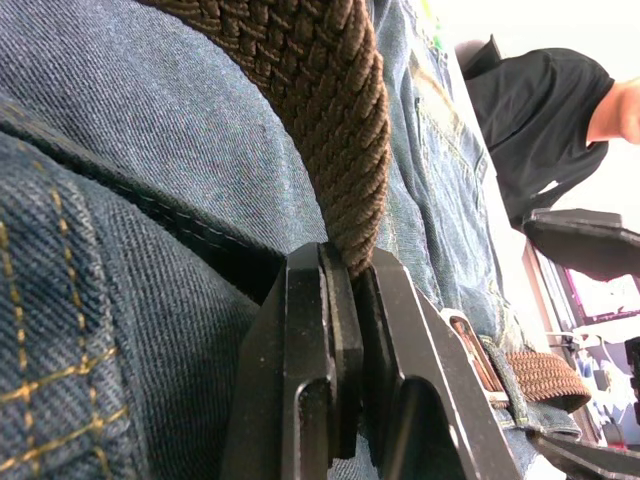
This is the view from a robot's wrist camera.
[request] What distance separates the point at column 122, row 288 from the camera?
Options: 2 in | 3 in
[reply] 3 in
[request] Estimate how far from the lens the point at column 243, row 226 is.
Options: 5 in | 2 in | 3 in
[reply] 5 in
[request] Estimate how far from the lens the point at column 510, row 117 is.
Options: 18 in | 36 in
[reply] 36 in
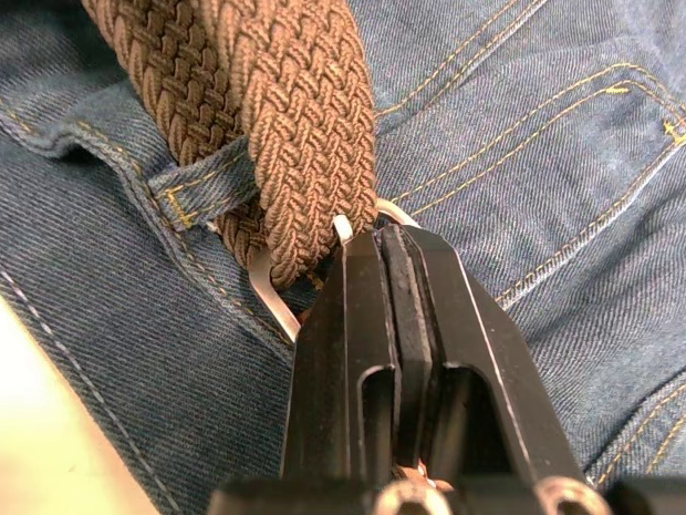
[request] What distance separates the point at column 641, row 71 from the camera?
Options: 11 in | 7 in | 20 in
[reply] 7 in
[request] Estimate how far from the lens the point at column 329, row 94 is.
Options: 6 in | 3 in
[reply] 3 in
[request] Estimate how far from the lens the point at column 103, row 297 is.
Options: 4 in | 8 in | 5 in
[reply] 4 in
